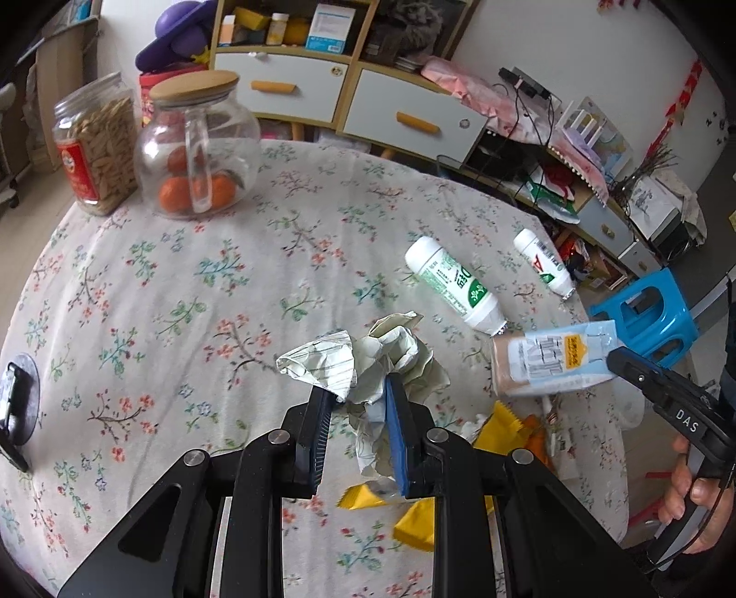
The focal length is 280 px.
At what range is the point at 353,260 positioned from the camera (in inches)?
9.81

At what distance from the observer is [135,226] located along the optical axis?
20.0cm

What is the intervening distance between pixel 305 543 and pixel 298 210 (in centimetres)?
27.8

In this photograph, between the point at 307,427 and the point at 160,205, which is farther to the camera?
the point at 160,205

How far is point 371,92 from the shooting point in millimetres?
558

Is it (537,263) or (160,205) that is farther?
(537,263)

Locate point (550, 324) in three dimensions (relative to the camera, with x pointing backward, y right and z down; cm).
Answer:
(-29.9, 24.3, 2.0)

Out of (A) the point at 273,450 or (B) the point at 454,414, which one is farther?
(B) the point at 454,414

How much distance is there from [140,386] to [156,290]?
0.08 metres

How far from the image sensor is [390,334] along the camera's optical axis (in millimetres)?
121

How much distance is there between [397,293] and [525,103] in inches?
35.41

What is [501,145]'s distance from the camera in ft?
2.15

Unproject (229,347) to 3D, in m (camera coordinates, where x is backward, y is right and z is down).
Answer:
(-0.177, -0.090, 0.026)

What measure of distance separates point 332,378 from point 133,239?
0.777 feet

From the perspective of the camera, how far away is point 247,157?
231mm

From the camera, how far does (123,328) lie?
6.08 inches

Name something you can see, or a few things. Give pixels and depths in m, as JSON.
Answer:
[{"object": "crumpled paper wad", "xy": [391, 354], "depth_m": 0.120}, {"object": "flowered tablecloth", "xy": [184, 299], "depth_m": 0.183}]

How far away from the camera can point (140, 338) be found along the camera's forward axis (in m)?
0.16
